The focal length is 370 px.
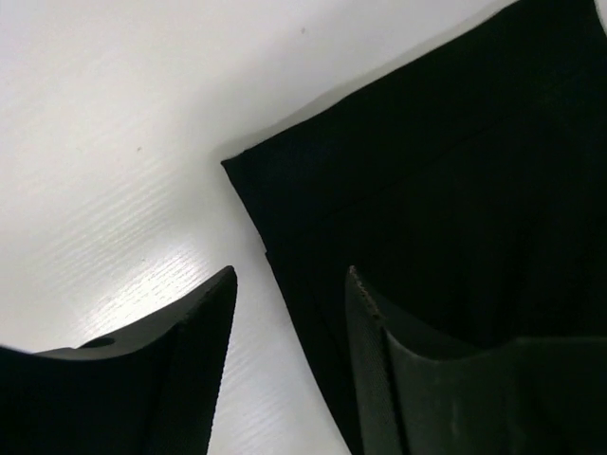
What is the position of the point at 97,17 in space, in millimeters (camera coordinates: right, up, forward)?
(-119, 123, 212)

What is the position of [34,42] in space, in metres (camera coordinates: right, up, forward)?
(-0.152, 0.107, 0.208)

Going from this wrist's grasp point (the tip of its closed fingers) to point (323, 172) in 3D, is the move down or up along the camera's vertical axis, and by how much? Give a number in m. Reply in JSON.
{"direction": "up", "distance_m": 0.054}

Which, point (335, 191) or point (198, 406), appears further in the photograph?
point (335, 191)

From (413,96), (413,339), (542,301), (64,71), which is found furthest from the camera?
(542,301)

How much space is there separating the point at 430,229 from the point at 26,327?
0.262m

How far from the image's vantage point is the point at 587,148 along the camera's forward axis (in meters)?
0.270

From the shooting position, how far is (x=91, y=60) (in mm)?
214

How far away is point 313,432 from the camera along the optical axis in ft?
0.848

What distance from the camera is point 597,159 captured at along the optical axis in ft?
0.892

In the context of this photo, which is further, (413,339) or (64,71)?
(64,71)

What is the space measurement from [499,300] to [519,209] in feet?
0.220

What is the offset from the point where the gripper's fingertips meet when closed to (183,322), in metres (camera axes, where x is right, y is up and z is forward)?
(-0.023, -0.005, -0.060)

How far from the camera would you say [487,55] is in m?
0.252

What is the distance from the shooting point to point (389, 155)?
246mm

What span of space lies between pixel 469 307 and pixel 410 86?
0.512 feet

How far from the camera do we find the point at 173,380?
7.8 cm

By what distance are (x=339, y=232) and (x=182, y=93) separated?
0.129 meters

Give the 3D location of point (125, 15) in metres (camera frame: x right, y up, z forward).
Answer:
(-0.104, 0.126, 0.215)

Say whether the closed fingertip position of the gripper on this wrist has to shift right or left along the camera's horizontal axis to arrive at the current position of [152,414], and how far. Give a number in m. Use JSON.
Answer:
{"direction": "left", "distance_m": 0.022}

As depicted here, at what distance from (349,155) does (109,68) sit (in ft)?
0.501

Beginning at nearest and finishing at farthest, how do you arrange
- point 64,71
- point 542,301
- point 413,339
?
point 413,339 → point 64,71 → point 542,301

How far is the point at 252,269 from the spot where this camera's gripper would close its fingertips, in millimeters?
96

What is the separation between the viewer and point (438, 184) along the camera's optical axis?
25.4cm

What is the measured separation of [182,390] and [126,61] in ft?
0.675

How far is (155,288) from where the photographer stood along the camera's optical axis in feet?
0.759

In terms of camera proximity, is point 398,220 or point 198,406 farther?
point 398,220
